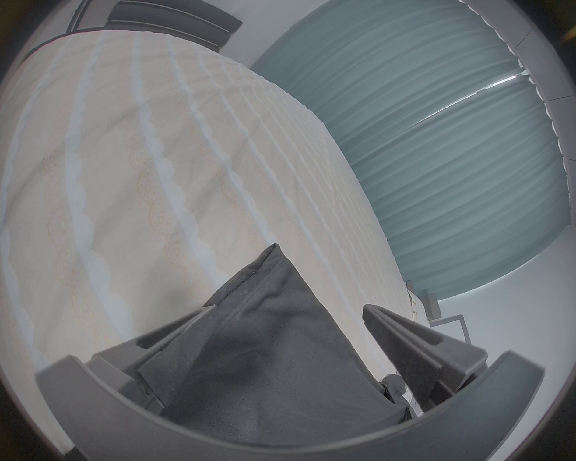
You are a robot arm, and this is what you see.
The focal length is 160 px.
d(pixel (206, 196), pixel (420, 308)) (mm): 1493
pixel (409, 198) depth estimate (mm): 1110
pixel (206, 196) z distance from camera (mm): 139
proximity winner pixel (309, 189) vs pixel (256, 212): pixel (256, 212)
